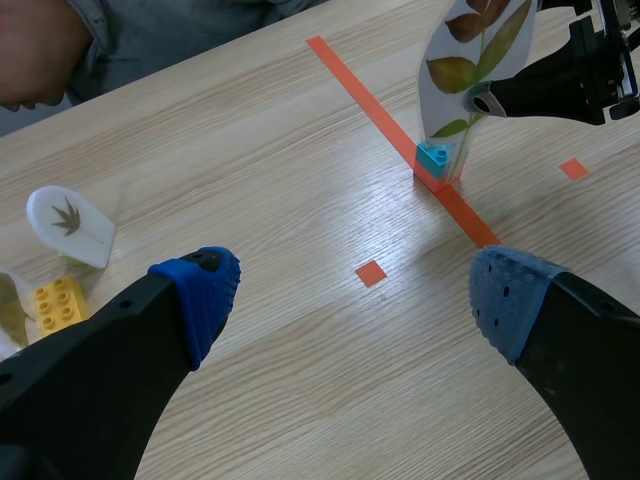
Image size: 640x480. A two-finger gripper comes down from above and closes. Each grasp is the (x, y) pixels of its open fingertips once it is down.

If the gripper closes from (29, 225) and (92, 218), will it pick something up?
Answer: Yes

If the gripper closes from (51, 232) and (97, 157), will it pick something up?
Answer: No

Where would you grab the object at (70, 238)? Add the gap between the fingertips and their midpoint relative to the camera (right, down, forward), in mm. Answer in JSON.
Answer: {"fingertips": [[45, 268], [81, 177]], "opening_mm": 87, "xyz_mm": [-208, -23, 313]}

